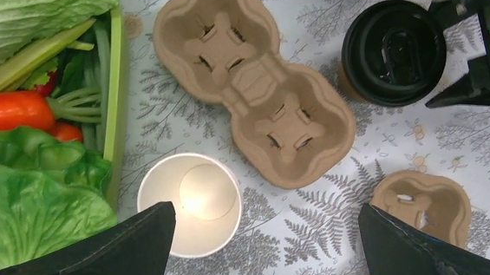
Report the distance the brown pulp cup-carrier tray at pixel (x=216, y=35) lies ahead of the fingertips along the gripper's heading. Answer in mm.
248
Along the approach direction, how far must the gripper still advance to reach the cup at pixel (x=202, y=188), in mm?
140
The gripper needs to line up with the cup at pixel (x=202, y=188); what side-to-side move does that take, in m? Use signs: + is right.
-0.073
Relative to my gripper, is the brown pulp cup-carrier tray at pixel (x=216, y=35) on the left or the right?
left
